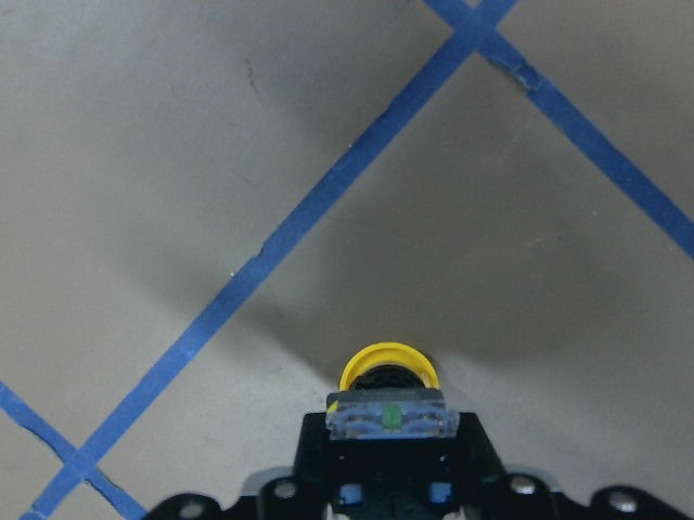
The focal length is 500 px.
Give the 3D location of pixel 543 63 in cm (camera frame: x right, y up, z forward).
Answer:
(7.3, 7.5, 19.1)

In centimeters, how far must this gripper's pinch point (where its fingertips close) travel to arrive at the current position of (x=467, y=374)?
5.9

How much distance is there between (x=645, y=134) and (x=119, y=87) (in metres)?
0.207

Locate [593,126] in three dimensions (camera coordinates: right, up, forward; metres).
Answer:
(0.093, 0.051, 0.193)

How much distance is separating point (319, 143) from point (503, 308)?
0.099 metres

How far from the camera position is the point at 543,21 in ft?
0.622

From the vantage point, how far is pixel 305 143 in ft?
0.651

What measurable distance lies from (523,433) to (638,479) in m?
0.052

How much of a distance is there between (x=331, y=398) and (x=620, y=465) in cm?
13.4

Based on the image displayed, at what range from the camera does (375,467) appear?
131mm

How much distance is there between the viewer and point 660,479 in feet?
0.679

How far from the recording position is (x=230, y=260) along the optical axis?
0.673 feet

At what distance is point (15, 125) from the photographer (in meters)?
0.203

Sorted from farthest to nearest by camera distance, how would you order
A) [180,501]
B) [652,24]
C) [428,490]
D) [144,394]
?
[144,394], [652,24], [428,490], [180,501]

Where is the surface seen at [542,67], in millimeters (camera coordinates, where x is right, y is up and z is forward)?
(73, 73, 191)

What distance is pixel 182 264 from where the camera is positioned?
0.206m

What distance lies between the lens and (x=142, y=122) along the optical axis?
0.658ft

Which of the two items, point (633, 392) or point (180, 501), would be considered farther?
point (633, 392)

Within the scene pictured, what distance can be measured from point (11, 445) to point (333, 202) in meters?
0.178

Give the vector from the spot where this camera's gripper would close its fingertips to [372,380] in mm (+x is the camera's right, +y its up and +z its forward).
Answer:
(-5, 16, 14)

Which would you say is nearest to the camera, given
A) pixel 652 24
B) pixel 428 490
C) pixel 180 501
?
pixel 180 501

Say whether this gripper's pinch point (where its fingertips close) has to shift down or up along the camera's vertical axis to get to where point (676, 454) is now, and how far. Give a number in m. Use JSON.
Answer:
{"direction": "down", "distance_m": 0.022}

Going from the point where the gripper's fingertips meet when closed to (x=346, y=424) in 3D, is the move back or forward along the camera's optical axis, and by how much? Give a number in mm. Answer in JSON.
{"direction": "back", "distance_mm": 22}

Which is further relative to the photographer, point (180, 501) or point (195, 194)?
point (195, 194)

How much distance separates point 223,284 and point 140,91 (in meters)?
0.084

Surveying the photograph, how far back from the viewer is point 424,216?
0.200 m
